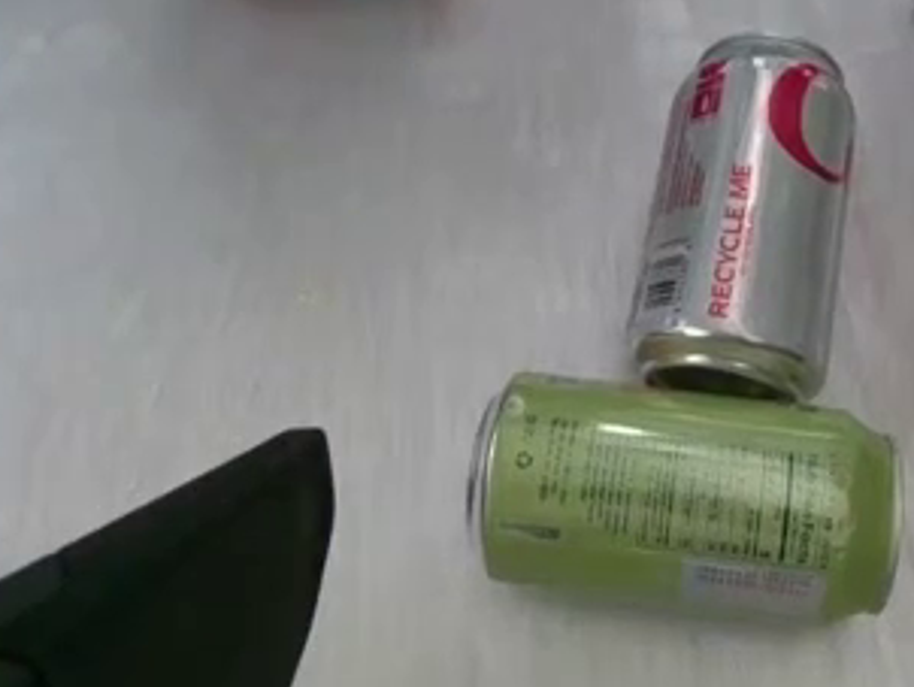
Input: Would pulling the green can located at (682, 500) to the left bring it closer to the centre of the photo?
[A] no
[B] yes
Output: B
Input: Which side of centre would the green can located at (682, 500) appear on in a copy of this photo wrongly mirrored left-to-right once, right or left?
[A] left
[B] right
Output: A
